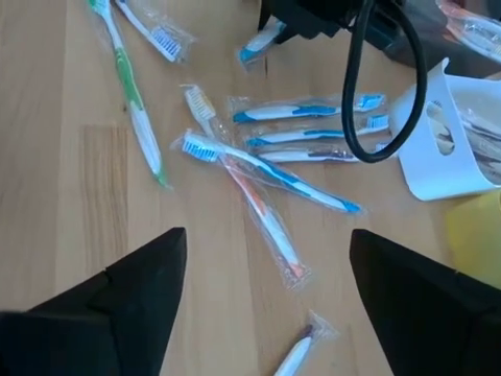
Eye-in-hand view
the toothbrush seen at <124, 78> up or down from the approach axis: Up
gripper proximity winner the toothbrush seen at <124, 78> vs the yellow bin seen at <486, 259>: The toothbrush
